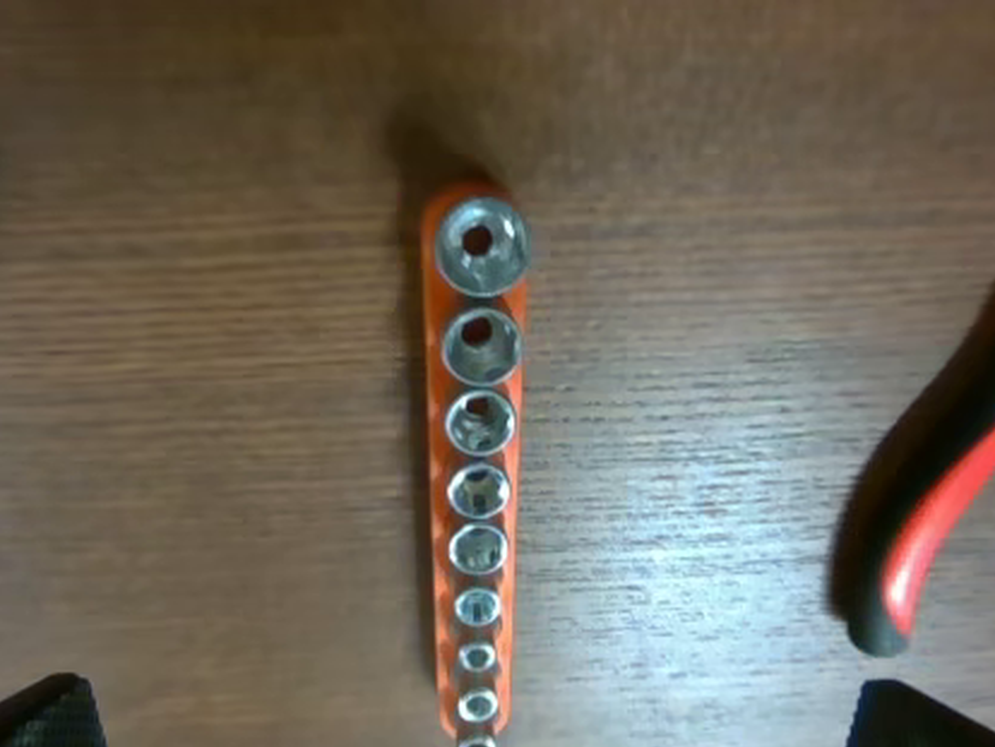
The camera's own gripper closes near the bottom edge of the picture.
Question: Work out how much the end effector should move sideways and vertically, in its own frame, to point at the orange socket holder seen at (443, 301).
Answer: 0.4 centimetres to the left and 3.5 centimetres up

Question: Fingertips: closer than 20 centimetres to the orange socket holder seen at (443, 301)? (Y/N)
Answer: Y

